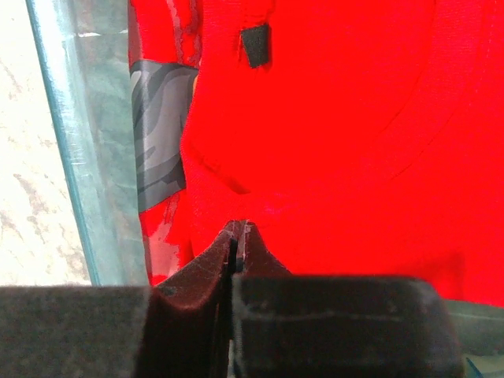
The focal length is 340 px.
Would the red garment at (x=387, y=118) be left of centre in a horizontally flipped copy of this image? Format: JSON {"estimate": "yes"}
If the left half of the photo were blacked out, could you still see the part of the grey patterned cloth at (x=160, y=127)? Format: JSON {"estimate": "no"}
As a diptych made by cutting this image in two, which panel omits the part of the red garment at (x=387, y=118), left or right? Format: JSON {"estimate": "left"}
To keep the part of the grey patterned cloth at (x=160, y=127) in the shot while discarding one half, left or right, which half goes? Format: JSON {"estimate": "right"}
